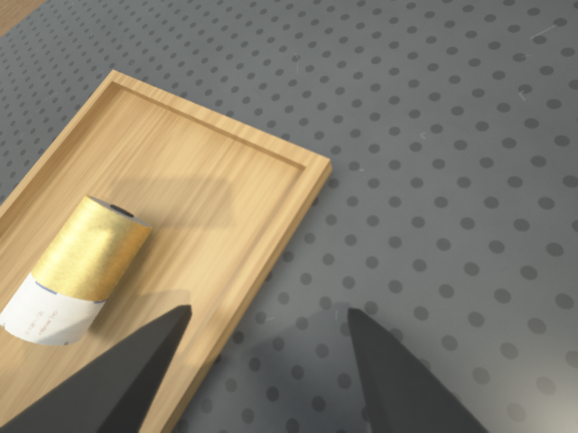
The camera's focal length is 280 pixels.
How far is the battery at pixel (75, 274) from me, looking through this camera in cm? 11.9 cm
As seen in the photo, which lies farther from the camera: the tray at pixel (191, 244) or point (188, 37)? point (188, 37)
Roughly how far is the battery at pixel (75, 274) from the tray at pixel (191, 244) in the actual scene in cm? 4.9 cm
